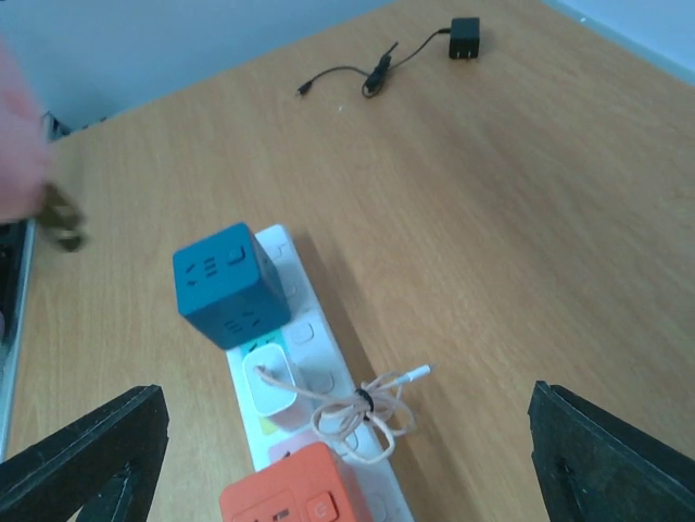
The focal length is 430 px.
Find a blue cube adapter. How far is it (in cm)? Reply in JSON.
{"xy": [230, 285], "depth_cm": 27.8}
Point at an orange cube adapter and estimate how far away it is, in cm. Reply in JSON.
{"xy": [293, 495], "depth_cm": 19.9}
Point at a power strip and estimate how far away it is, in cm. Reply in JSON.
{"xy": [307, 326], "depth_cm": 31.6}
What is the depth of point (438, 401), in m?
0.296
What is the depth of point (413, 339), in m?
0.326
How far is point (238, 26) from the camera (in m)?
0.663
